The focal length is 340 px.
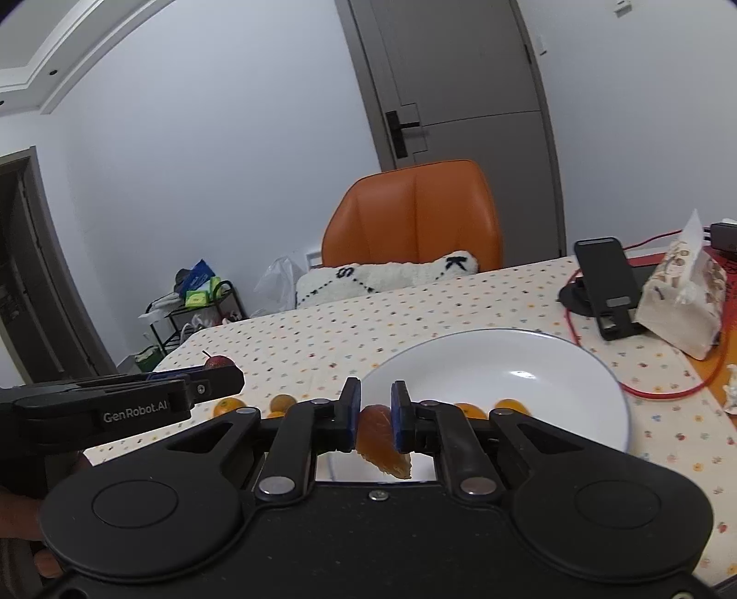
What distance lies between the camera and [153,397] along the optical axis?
0.127 metres

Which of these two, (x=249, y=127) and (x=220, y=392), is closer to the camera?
(x=220, y=392)

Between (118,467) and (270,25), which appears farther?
(270,25)

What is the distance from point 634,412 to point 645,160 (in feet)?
3.245

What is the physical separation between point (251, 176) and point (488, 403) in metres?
1.770

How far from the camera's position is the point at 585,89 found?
37.21 inches

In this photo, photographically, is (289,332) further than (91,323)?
No

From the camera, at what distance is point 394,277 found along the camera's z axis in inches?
30.26

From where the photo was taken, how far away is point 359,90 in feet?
4.696

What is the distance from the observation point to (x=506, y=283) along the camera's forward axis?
46.2 centimetres

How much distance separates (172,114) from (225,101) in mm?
378

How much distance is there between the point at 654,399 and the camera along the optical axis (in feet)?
0.671

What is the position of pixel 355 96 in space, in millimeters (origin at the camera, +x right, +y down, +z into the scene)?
(-112, -1008, 1449)

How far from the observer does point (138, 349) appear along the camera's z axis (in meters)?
2.269

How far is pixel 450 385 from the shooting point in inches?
11.29

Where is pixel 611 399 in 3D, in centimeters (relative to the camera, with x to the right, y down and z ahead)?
(15.4, 6.2, 18.4)

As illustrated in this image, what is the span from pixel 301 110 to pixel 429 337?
5.126ft

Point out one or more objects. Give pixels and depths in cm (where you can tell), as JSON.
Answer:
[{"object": "black phone stand", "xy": [608, 295], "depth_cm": 30.3}, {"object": "orange segment", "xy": [385, 445]}, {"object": "paper bag", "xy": [682, 300]}, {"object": "red cable", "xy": [666, 396]}]
